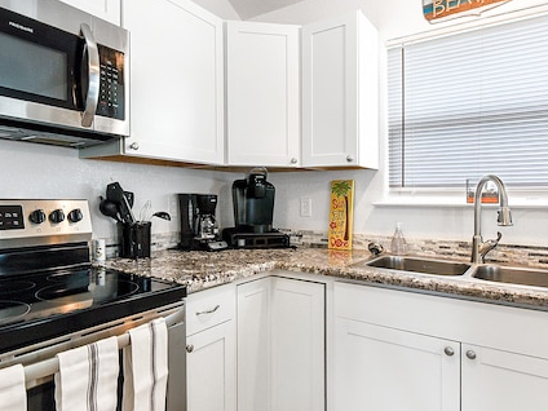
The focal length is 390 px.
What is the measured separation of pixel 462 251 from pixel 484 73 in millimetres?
924

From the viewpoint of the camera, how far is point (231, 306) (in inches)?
64.8

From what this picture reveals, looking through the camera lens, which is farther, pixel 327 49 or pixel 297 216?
pixel 297 216

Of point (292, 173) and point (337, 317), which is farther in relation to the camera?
point (292, 173)

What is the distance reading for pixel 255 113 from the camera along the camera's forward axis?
2.19m

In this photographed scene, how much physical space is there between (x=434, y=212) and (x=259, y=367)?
4.01 ft

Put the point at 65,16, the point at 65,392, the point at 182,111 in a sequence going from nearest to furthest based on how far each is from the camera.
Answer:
the point at 65,392, the point at 65,16, the point at 182,111

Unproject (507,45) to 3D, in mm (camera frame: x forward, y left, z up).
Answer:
(2067, -1148, 797)

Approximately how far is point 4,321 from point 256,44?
1.84 meters

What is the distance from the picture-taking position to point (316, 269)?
177 cm

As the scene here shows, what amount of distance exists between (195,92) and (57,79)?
76cm

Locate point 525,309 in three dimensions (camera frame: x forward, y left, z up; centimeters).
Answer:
(141, -83, -34)

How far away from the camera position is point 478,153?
7.05 ft

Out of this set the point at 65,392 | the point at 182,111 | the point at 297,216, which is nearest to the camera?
the point at 65,392

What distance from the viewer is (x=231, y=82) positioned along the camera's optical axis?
7.01 feet

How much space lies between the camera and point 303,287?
183 cm

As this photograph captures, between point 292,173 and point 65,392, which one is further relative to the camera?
point 292,173

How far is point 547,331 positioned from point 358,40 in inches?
60.3

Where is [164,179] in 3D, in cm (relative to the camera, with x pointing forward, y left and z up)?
(219, 63, 15)

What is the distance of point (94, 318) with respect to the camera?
3.34ft

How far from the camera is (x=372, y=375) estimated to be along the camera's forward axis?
1674 millimetres

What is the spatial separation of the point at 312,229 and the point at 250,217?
1.40 feet

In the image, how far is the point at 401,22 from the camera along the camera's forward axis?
90.0 inches
